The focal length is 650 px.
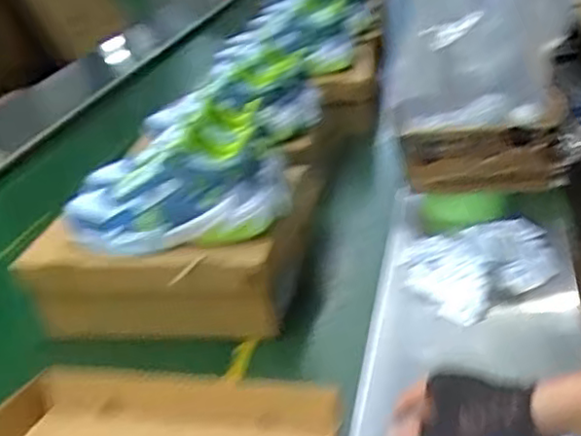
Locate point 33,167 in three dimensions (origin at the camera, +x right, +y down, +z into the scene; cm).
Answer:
(-53.5, -10.5, 141.8)

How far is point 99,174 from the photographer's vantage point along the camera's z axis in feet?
3.027

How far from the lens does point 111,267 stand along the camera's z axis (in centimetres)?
80.4

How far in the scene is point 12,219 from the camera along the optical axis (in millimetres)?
1353

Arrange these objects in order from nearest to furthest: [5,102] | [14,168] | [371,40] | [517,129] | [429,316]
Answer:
[429,316]
[517,129]
[14,168]
[371,40]
[5,102]

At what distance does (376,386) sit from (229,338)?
8.99 inches

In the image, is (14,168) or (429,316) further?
(14,168)

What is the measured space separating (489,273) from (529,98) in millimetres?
312

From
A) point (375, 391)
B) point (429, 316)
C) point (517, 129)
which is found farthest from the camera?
point (517, 129)

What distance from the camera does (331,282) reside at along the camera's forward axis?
2.982 feet

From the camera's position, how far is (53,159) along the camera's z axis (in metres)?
1.463

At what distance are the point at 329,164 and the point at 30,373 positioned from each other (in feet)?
1.823

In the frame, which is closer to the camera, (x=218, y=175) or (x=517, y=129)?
(x=218, y=175)

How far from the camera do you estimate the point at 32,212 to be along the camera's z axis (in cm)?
141.2

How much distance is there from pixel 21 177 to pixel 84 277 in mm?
645

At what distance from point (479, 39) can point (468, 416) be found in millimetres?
688

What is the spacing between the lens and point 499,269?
2.629ft

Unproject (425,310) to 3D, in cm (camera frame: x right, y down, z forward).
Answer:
(16.6, 11.4, 78.8)

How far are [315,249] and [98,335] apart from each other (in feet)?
1.071

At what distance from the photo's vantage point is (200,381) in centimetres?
65.3

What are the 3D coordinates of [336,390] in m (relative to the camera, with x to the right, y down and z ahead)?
(0.042, 0.159, 0.600)

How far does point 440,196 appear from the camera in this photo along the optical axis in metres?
0.929

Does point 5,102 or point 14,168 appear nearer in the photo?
point 14,168
